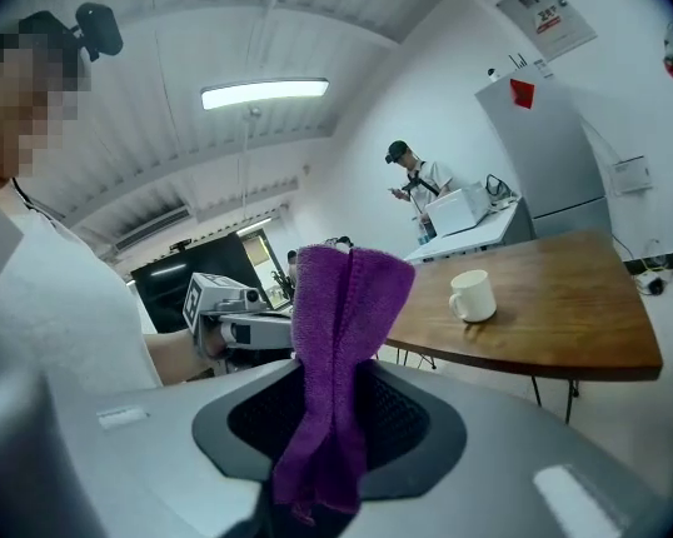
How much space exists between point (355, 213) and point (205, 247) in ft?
7.51

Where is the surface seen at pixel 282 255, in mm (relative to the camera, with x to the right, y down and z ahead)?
(-1385, -336, 4702)

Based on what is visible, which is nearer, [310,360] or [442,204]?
[310,360]

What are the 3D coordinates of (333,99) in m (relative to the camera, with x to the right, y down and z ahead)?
(-0.039, -2.380, 2.132)

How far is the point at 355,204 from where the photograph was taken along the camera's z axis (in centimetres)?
302.0

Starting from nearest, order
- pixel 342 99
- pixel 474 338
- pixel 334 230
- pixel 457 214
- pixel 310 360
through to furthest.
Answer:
1. pixel 310 360
2. pixel 474 338
3. pixel 457 214
4. pixel 342 99
5. pixel 334 230

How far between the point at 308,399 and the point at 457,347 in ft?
1.27

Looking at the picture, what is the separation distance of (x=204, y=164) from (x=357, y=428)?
9.606 feet

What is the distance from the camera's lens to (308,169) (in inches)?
144.12

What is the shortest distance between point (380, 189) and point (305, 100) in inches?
62.24

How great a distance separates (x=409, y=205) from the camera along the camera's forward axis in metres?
2.25

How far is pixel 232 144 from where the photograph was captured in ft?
6.81

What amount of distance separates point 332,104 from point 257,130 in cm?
114.0

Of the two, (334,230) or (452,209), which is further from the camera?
(334,230)

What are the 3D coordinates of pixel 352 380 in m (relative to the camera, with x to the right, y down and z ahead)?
(0.008, 0.059, 0.091)

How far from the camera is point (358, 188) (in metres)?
2.83

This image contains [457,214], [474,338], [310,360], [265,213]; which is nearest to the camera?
[310,360]

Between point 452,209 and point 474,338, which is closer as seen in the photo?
point 474,338

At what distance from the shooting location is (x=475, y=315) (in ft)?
1.22

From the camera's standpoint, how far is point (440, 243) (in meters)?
1.14

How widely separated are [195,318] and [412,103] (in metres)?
2.55

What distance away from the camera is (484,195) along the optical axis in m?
1.16

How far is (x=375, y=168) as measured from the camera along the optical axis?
7.894 ft
